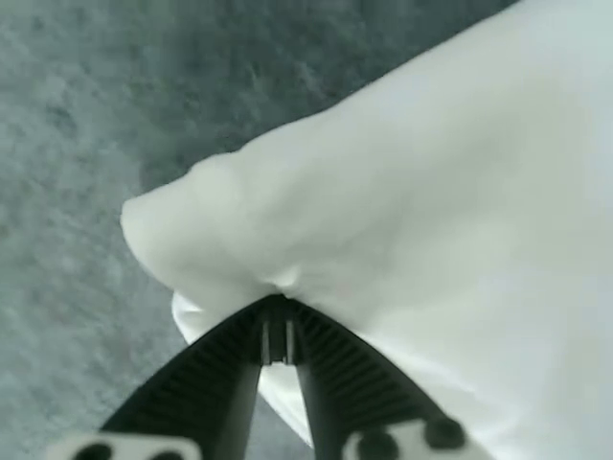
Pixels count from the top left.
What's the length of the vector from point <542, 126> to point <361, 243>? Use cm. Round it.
That's roughly 5 centimetres.
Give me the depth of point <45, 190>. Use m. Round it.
Roughly 0.10 metres from the viewpoint.
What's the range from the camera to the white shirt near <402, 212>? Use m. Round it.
I'd say 0.11 metres.
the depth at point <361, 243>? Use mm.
Estimated at 114 millimetres.
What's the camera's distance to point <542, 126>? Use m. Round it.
Estimated at 0.11 metres.
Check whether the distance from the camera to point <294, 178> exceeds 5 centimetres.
yes
